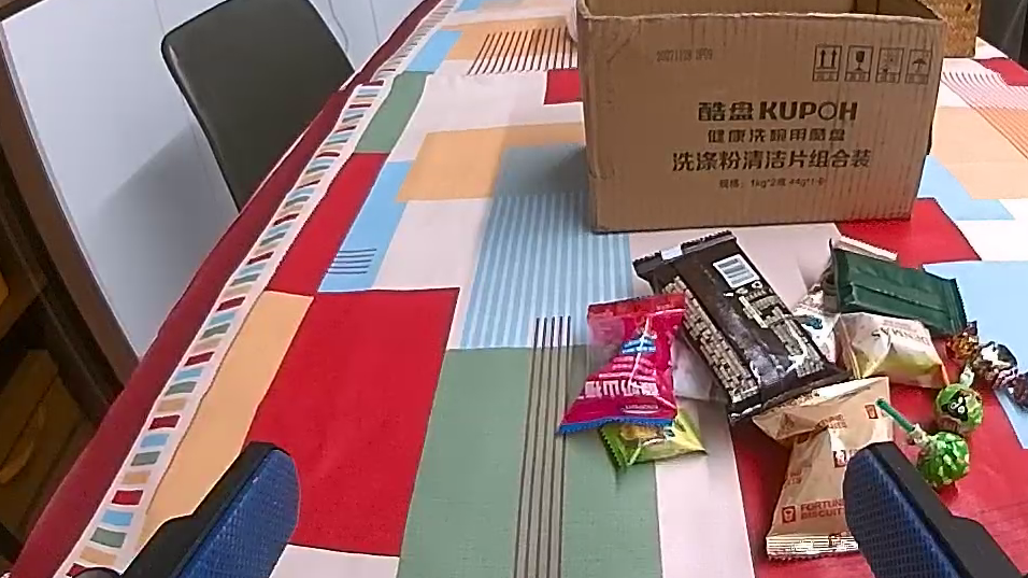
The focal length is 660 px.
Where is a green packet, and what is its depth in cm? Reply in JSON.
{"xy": [629, 442], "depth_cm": 28.6}
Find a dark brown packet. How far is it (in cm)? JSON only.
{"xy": [742, 326], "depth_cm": 31.1}
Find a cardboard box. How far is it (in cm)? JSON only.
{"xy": [742, 88], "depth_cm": 37.4}
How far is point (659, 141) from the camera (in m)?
0.398
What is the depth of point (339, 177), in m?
0.545
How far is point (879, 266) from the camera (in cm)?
35.9
